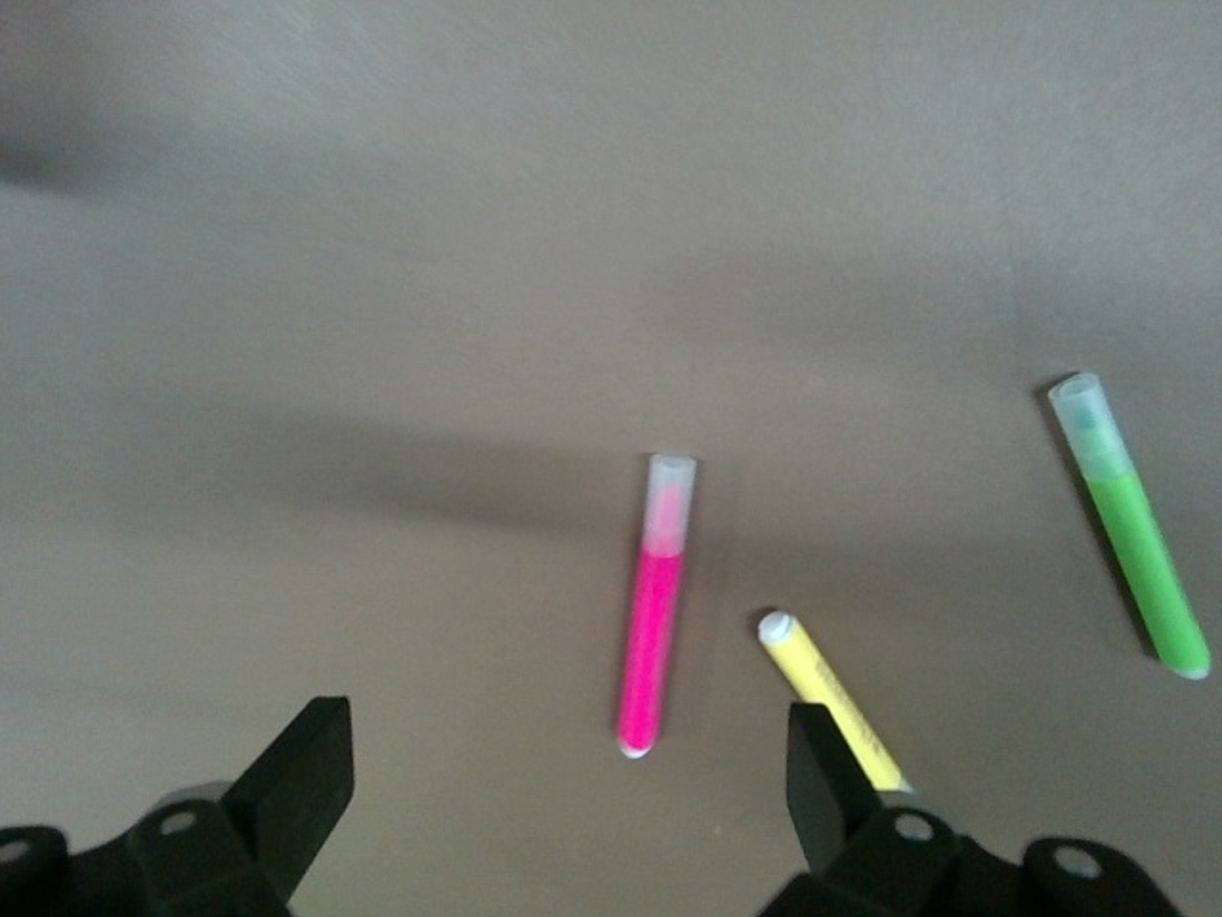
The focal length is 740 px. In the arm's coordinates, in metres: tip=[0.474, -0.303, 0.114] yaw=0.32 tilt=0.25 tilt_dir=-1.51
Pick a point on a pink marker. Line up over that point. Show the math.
Pink marker: pixel (673, 472)
Going straight down, the gripper lands at: (609, 527)
Gap right in the image: about 0.024 m
Gap up in the image: about 0.025 m
Image right, in the arm's axes = (cos(yaw), sin(yaw)) = (cos(0.32), sin(0.32)) = (0.949, 0.315)
Image up, in the arm's axes = (-sin(yaw), cos(yaw)) = (-0.315, 0.949)
Move = gap right * image right + gap up * image up = 0.024 * (0.949, 0.315) + 0.025 * (-0.315, 0.949) = (0.015, 0.031) m
Goal = tip + move = (0.474, -0.303) + (0.015, 0.031) = (0.489, -0.272) m
Distance to move = sqrt(0.015^2 + 0.031^2) = 0.034 m
Lined up already (within 0.02 m)? 0.034 >= 0.02, so no
